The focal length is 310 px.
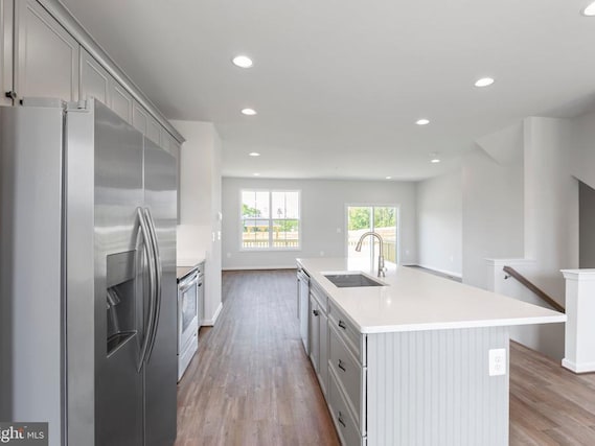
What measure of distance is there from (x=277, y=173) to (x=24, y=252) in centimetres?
728

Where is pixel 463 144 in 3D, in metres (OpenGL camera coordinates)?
(2.71, 1.28, -4.99)

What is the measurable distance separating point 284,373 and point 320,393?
1.51ft

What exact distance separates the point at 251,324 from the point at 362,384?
2963 millimetres

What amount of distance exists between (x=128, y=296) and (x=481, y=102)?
12.0ft

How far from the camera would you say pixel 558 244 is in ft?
12.2

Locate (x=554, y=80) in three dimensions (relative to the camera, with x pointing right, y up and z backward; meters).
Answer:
(2.33, 1.29, -2.74)

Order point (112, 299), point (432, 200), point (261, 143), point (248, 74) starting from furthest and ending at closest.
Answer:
point (432, 200), point (261, 143), point (248, 74), point (112, 299)

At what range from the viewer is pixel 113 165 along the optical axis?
3.72 feet

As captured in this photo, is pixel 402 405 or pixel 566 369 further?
pixel 566 369

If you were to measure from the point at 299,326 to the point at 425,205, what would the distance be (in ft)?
22.0

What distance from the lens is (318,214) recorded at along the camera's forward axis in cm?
928

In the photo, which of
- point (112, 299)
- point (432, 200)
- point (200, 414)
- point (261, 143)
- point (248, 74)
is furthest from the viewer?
point (432, 200)

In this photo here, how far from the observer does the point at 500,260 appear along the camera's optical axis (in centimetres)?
366

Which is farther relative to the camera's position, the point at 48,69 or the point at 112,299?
the point at 48,69

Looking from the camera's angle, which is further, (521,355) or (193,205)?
(193,205)

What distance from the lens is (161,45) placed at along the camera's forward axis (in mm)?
2304

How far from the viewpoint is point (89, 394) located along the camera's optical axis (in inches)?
40.0

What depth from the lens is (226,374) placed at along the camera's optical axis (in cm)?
278

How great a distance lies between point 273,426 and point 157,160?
5.84 feet

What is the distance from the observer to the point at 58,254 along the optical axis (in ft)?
3.25

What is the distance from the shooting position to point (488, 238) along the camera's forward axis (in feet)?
16.8

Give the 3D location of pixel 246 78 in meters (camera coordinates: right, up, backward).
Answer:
(-0.45, 1.28, -2.80)
